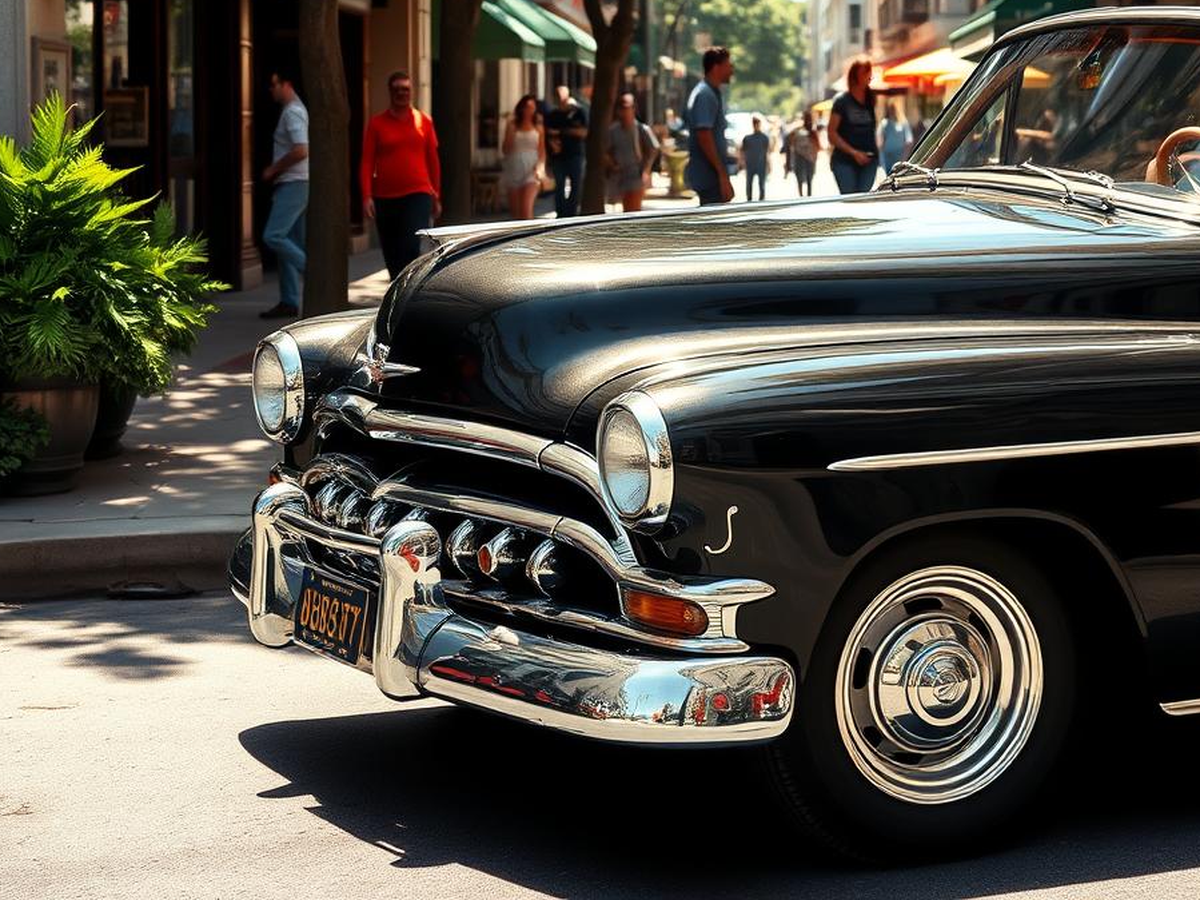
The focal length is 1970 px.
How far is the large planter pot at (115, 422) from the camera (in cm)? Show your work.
Opposite edges: (121, 383), (104, 459)
True size ≈ 31.9 cm
Size in pixels = sqrt((121 - 104)^2 + (459 - 383)^2) = 78 px
Distance = focal length * true size / size in pixels = 1970 * 31.9 / 78 = 805.7 cm
